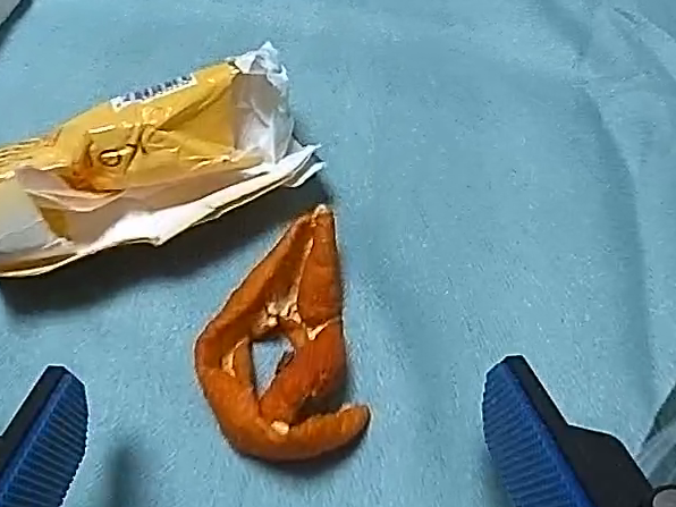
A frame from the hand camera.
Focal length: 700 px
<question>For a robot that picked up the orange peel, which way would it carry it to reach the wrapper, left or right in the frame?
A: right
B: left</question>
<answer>B</answer>
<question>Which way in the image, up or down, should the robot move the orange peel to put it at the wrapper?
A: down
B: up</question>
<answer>B</answer>
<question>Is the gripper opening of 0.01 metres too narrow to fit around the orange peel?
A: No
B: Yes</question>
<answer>B</answer>
